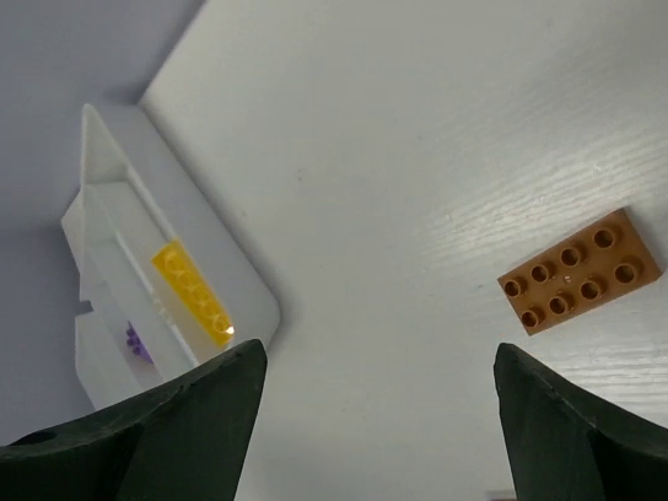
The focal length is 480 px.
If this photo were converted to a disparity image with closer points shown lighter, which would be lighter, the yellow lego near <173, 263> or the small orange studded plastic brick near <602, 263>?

the small orange studded plastic brick

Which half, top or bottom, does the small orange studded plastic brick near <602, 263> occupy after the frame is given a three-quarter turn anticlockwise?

bottom

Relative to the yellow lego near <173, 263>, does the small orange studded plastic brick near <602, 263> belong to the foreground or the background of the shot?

the foreground

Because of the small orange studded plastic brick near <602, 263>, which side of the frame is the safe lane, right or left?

left

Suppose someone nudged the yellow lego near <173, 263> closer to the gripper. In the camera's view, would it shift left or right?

right

